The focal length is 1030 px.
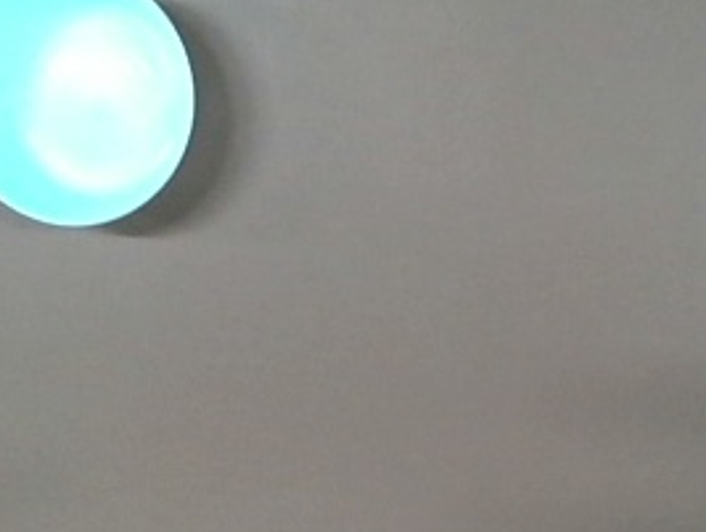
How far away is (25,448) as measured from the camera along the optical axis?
1.800 feet

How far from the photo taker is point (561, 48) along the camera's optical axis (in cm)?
49.9

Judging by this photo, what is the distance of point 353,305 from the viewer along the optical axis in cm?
52.2

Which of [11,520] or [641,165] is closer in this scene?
[641,165]

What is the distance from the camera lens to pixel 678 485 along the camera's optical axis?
0.513 metres

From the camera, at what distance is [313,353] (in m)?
0.527

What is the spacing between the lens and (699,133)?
496 mm

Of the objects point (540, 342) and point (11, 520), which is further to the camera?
point (11, 520)

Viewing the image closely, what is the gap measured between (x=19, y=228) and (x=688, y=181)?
340mm

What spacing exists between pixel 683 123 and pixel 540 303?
11.0 centimetres

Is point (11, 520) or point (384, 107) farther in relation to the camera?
point (11, 520)

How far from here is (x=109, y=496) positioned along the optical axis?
546 mm

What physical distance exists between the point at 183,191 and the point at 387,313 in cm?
12.1

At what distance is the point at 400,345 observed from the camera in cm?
52.1

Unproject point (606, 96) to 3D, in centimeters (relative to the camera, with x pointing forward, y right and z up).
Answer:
(49.9, 12.3, 8.1)

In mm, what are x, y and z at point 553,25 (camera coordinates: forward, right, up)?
(499, 97, 115)

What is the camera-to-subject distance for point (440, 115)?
0.509 m

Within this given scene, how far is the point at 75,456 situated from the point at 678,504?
31.8cm

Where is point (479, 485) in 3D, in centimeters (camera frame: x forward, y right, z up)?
(52.4, 6.6, -11.4)

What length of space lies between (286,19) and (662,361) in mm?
252

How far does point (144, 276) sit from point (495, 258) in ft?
0.593
